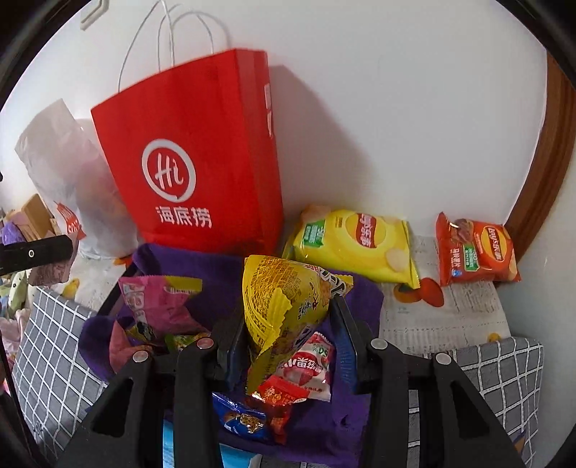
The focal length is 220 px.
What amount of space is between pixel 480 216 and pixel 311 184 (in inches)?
12.77

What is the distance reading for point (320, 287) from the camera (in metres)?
0.10

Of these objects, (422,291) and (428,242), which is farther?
(428,242)

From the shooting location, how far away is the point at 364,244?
28.3 cm

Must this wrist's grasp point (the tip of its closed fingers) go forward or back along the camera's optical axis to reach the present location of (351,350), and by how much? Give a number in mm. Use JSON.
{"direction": "back", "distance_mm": 54}

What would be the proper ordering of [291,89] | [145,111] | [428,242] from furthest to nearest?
[428,242] → [291,89] → [145,111]

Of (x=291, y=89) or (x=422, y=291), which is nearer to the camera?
(x=291, y=89)

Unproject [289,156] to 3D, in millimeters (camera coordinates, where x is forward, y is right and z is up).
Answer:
(300, -4, 126)

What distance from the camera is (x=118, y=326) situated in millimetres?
169

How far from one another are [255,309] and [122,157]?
0.28 metres

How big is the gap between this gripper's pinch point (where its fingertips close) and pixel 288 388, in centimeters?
8.8

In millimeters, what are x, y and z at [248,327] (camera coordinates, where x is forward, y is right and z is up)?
(88, -18, -35)

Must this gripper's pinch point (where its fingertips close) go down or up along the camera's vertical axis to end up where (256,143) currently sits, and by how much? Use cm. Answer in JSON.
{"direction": "up", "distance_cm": 13.6}

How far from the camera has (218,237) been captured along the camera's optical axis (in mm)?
274

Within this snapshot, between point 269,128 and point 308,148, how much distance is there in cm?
6.9

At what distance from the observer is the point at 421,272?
11.68 inches

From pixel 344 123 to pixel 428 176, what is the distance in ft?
0.50

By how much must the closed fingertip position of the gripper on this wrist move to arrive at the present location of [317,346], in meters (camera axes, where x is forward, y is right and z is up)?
(0.073, 0.024, -0.064)

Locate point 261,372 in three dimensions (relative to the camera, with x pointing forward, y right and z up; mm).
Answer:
(89, -14, -58)

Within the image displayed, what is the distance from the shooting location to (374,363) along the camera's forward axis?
0.226ft

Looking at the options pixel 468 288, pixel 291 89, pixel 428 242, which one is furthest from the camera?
pixel 428 242

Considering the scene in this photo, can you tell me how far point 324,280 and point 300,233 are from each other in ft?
0.61

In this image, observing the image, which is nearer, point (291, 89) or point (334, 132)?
point (291, 89)

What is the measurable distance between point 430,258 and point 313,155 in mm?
247

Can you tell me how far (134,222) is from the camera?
12.49 inches

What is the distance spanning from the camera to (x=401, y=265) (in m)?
0.27

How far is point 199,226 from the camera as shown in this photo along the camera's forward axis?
0.27 meters
